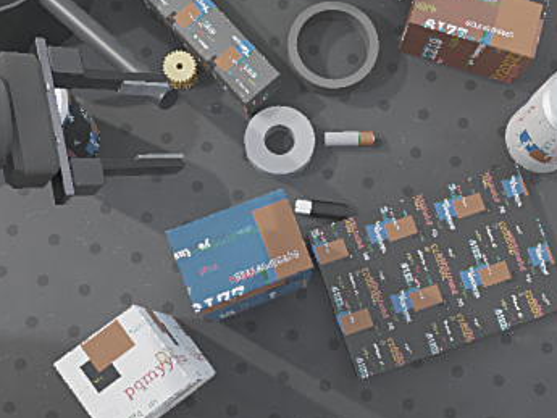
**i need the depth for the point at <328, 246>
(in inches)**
Roughly 26.4 inches.

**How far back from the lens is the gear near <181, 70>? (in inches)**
Roughly 27.5 inches.

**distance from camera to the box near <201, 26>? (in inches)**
Roughly 27.3 inches.

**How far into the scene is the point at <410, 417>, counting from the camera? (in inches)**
Roughly 25.4 inches.

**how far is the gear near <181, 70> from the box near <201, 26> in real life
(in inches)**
Roughly 1.9 inches.

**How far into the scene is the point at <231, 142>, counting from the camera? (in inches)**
Roughly 27.8 inches.

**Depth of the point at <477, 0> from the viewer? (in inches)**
Roughly 26.2 inches.

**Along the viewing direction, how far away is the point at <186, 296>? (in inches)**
Roughly 26.5 inches.

